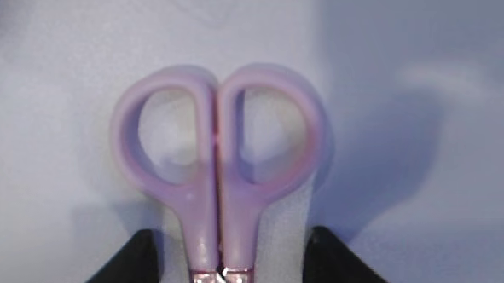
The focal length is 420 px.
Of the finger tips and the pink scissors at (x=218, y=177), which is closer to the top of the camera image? The pink scissors at (x=218, y=177).
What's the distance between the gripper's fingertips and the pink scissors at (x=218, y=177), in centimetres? ~2.2 centimetres.
